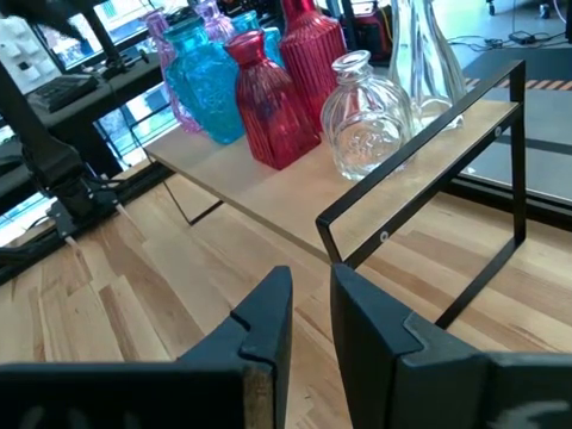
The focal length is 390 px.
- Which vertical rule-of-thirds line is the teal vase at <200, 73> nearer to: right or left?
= left
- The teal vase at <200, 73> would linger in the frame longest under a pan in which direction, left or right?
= left
